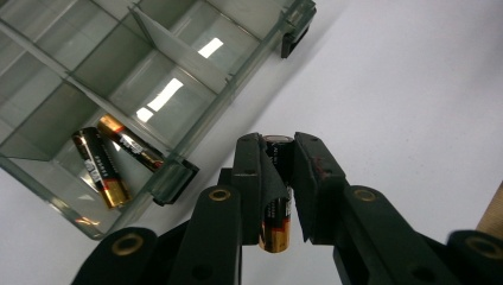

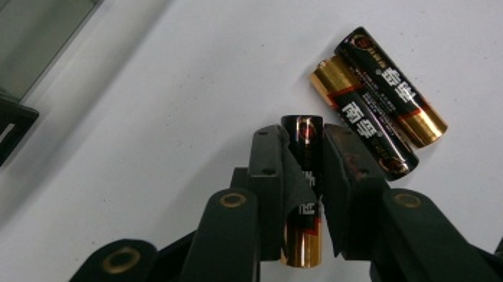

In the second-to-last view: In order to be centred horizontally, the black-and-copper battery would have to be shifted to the right.
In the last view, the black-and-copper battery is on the right.
